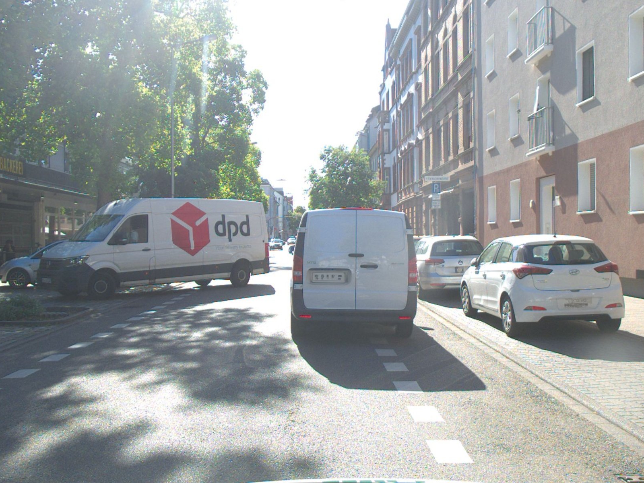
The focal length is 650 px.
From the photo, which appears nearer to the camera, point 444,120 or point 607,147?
point 607,147

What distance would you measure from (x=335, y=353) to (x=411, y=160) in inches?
1530

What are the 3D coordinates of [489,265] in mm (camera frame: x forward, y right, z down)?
(11263, 2918, 400)

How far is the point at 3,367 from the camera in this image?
834cm

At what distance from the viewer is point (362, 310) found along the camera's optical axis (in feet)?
29.9

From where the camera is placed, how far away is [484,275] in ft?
37.1

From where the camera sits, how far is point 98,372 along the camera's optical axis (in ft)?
25.2

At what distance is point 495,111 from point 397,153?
28.9m

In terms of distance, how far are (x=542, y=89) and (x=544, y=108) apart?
131cm

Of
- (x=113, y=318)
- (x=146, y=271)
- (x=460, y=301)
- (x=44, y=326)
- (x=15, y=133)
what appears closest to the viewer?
(x=44, y=326)

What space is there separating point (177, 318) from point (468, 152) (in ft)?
65.6

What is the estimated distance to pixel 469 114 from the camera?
1182 inches

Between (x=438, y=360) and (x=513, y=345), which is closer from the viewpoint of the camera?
(x=438, y=360)

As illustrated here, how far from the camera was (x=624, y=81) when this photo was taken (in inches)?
582

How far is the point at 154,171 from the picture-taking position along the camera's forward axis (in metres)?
33.8

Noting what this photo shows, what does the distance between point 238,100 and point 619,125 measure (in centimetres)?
3881

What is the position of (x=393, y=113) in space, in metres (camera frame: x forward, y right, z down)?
(56.11, 6.24, -10.58)

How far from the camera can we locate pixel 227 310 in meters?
13.6

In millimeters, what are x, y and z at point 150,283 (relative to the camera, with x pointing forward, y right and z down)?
(17282, -4512, 1053)

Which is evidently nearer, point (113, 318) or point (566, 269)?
point (566, 269)

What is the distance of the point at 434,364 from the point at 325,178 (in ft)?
129

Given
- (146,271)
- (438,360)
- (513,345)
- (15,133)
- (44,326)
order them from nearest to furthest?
(438,360), (513,345), (44,326), (146,271), (15,133)

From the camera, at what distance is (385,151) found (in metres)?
59.1
